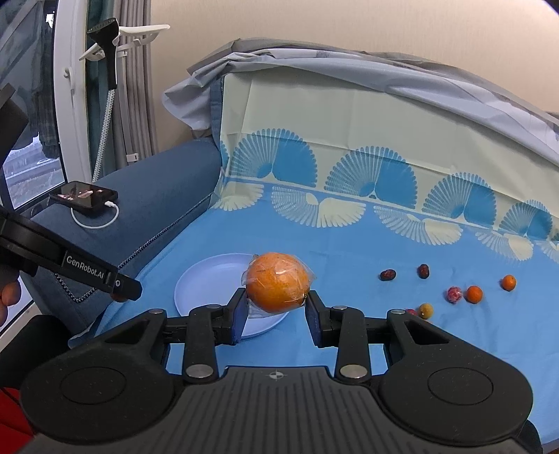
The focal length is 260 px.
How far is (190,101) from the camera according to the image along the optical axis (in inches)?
30.01

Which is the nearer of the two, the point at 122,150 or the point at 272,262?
the point at 272,262

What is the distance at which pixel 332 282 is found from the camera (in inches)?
18.66

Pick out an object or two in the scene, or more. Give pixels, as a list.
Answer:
- film-wrapped orange (278, 286)

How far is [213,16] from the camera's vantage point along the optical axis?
29.04 inches

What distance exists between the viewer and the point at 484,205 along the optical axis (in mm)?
621

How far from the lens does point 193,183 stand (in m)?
0.638

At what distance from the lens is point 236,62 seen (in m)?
0.677

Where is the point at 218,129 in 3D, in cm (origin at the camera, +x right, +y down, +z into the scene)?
(-18.9, -33.5, 77.3)

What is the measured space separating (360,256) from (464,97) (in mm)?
574

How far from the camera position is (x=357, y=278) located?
1.579 feet

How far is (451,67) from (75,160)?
1525mm

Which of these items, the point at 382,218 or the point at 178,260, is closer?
the point at 178,260

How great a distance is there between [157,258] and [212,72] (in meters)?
0.600

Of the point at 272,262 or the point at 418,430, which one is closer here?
the point at 418,430

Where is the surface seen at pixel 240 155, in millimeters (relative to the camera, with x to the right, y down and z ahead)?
(-115, -237, 758)

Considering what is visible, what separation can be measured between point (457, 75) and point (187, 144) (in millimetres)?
896

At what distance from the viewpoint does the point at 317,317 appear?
0.103 meters
